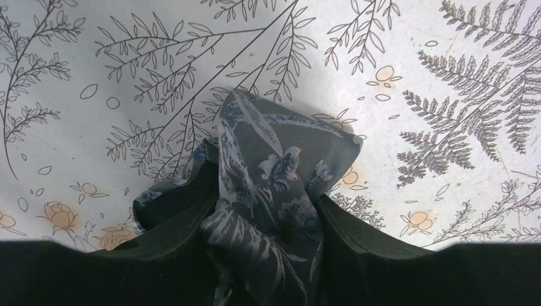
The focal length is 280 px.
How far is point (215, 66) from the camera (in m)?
0.122
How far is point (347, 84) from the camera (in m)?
0.126
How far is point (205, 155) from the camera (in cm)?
14.1
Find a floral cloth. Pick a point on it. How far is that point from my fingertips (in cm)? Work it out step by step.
Where the fingertips would meet: at (268, 190), depth ≈ 14.9 cm
Floral cloth: at (281, 168), depth ≈ 10.6 cm
Ahead = object depth - fingertip depth = 10.6 - 14.9 = -4.3 cm
Right of the fingertips ≈ 0.6 cm
Down from the fingertips ≈ -1.4 cm
Total distance = sqrt(ahead^2 + right^2 + down^2) = sqrt((-4.3)^2 + 0.6^2 + (-1.4)^2) = 4.6 cm
